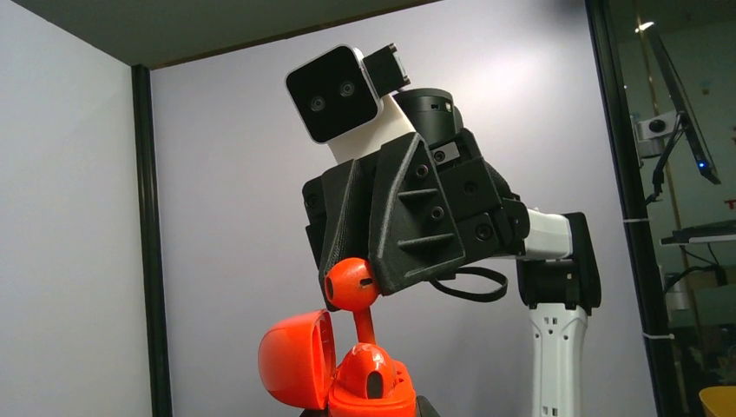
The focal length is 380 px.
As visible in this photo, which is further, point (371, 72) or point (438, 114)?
point (438, 114)

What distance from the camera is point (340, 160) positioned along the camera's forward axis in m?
0.195

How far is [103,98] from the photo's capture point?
0.817 m

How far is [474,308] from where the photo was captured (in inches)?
29.27

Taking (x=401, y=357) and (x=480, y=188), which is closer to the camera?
(x=480, y=188)

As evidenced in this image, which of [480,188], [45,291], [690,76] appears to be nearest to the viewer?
[480,188]

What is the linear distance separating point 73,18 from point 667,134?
2.645 metres

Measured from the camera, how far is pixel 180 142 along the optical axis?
898 mm

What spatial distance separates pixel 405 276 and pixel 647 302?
28.79 inches

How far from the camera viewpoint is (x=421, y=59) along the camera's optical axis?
79.4 centimetres

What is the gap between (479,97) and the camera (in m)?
0.762

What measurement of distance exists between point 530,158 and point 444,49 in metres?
0.288

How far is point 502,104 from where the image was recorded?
753 mm

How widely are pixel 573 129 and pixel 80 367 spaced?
1.030 metres

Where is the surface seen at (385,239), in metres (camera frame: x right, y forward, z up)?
(0.005, 0.116, -0.008)

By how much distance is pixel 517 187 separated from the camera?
2.419 feet

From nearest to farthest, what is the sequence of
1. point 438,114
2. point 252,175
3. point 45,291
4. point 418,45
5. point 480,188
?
point 480,188
point 438,114
point 45,291
point 418,45
point 252,175

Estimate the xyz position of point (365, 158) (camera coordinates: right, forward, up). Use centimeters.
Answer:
(-0.2, 17.6, 2.5)

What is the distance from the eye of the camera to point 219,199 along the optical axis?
86.9 cm

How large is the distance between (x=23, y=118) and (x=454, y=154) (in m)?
0.804

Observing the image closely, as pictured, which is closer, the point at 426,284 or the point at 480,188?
the point at 480,188

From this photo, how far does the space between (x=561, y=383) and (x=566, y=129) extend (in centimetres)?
48.7

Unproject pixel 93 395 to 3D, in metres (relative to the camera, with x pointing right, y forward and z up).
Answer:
(-0.528, 0.709, -0.350)
